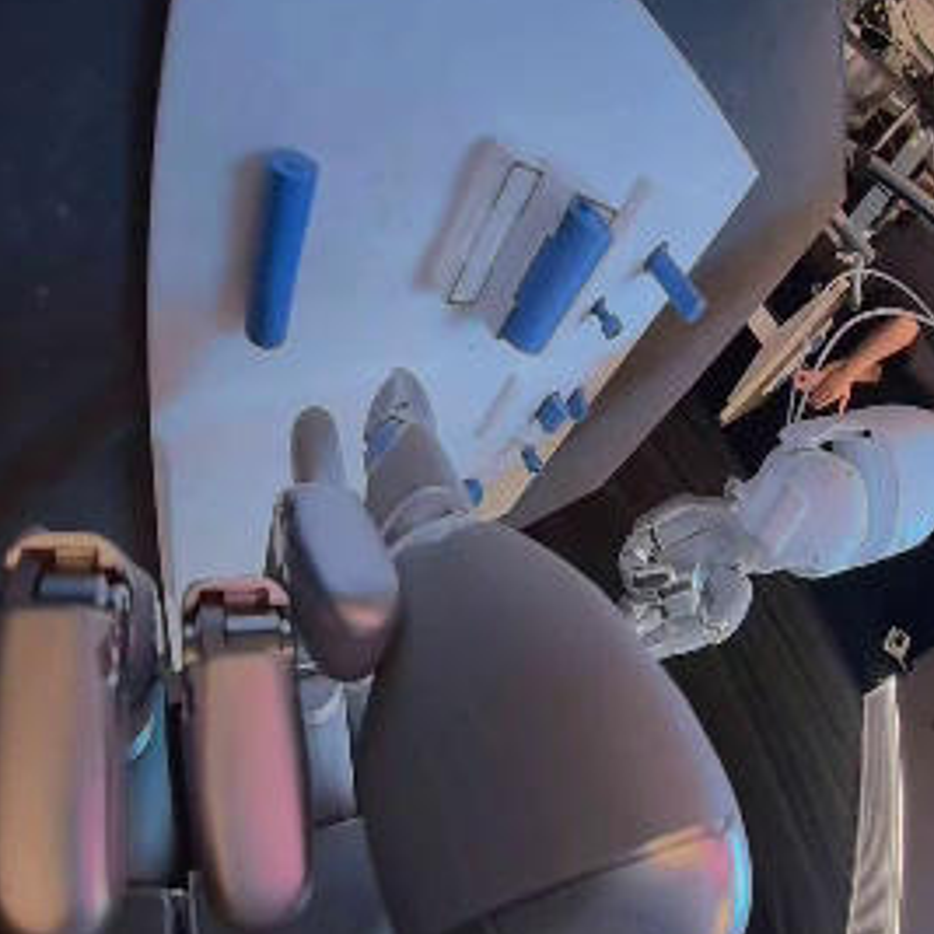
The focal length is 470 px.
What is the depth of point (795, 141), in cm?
26.7
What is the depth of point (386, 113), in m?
0.121
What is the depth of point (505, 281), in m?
0.190
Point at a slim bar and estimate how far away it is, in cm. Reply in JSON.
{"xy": [278, 246], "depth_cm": 11.8}
